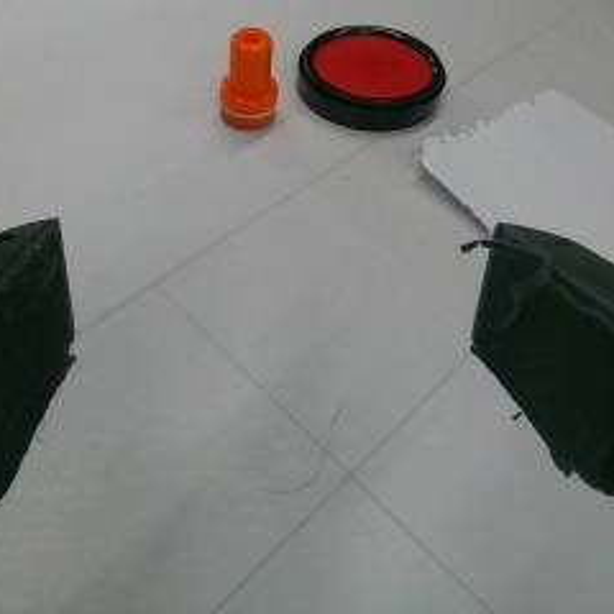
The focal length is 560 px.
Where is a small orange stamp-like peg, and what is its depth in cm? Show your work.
Pixel: (246, 88)
Endpoints: (223, 79), (272, 79)
Apparent span = 272 - 223 = 49 px
True span ≈ 2.1 cm
Depth = focal length × true span / apparent span = 560 × 2.1 / 49 = 24.0 cm
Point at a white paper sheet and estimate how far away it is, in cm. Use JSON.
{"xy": [548, 172], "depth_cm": 23.4}
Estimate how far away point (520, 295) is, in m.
0.09
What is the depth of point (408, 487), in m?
0.16
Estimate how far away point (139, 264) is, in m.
0.20
